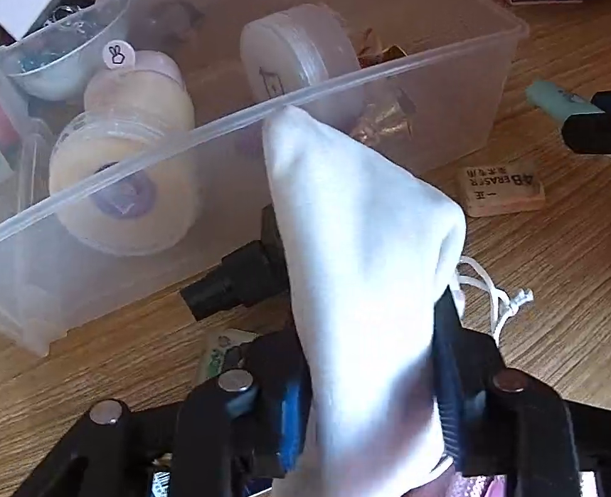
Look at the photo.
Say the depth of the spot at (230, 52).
10.7 in.

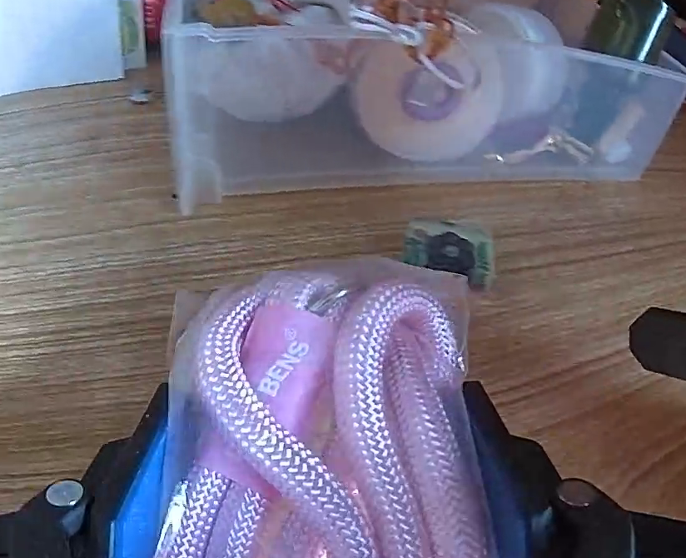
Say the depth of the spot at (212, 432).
4.0 in.

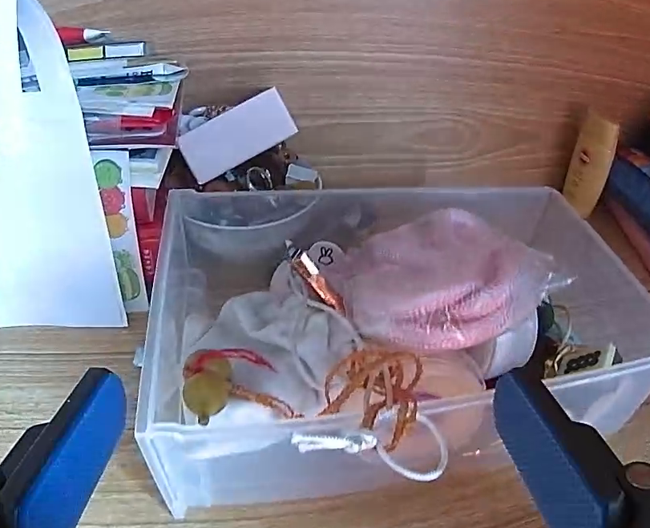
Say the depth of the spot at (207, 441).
6.3 in.

